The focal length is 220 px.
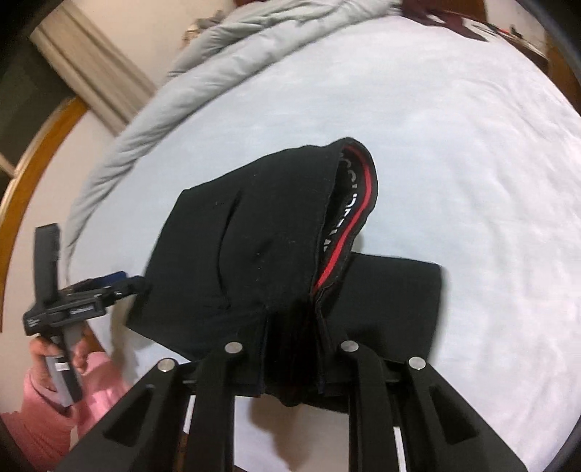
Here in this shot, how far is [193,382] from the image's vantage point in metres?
0.064

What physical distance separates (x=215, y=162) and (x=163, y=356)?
1.129 ft

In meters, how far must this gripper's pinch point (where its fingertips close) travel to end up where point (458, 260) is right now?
0.174

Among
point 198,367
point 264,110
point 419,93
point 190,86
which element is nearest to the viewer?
point 198,367

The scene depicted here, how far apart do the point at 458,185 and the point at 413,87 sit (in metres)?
0.275

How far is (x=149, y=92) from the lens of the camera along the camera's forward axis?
2.961 ft

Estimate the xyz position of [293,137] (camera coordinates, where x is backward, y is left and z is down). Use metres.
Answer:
(-0.349, -0.009, -0.187)

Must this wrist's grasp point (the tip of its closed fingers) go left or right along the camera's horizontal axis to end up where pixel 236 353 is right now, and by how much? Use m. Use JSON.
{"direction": "left", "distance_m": 0.020}

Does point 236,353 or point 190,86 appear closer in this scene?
point 236,353

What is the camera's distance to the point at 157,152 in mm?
536

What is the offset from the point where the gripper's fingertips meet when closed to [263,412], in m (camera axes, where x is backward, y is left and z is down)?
(-0.053, 0.027, 0.131)

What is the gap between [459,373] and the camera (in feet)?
0.429

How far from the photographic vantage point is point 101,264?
402mm

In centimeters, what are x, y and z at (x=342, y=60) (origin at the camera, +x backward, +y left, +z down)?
(-44.6, -14.8, -52.1)

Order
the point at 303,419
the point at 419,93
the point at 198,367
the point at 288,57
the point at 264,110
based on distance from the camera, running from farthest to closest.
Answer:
the point at 288,57 > the point at 264,110 > the point at 419,93 > the point at 303,419 > the point at 198,367

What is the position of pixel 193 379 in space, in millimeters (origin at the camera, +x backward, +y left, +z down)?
(-65, 34, 47)

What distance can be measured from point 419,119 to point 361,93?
14.6 centimetres

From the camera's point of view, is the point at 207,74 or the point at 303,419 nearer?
the point at 303,419

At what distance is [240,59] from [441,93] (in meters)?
0.580

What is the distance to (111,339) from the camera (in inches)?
11.67

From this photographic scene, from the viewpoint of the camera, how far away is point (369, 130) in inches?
11.76

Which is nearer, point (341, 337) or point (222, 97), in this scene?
point (341, 337)

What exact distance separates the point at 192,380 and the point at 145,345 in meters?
0.283

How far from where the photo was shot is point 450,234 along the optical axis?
189mm

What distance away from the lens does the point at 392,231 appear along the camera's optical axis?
0.219m

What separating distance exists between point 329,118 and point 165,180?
0.369 m

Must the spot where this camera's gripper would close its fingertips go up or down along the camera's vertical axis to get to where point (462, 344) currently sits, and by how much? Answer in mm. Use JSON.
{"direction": "down", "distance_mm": 49}
